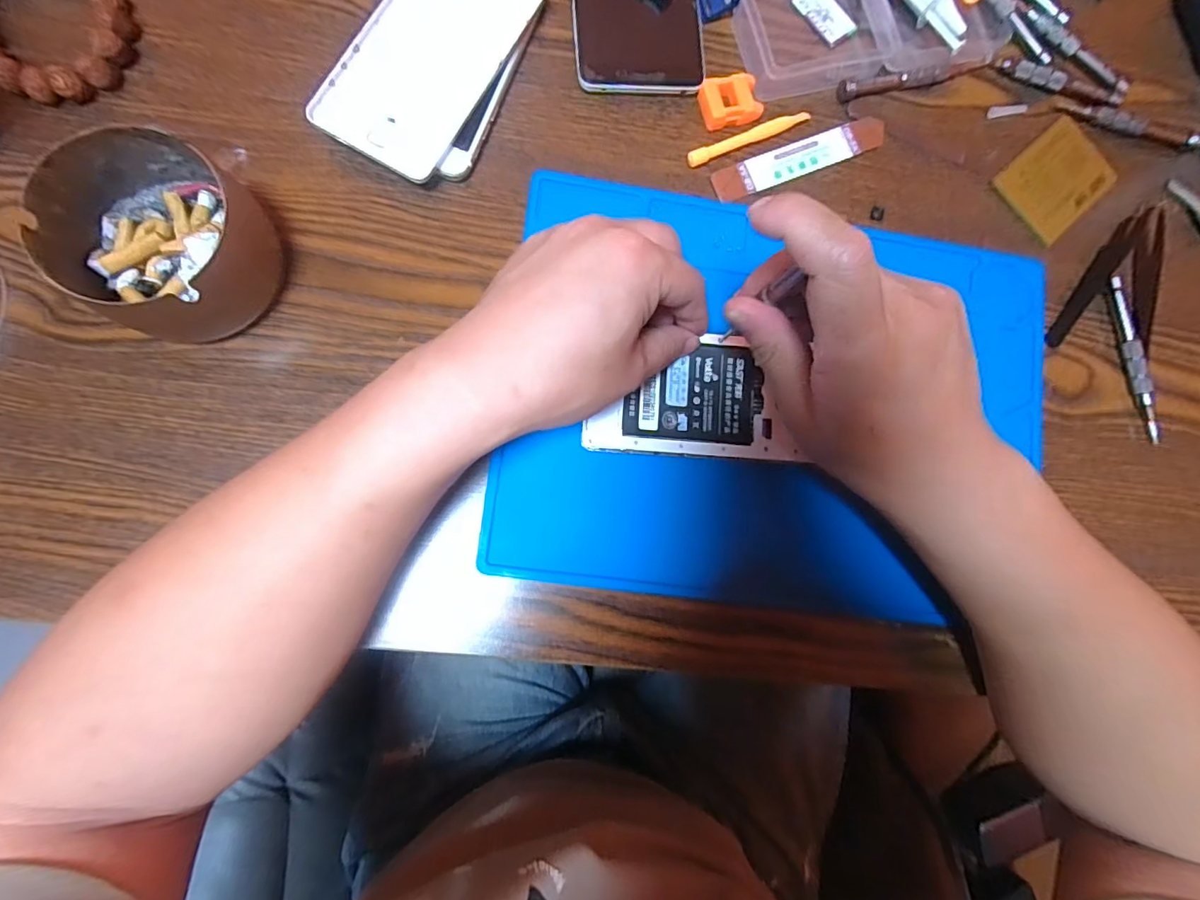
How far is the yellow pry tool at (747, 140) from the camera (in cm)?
31.2
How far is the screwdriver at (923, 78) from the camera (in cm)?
32.5
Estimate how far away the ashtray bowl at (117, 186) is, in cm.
25.0
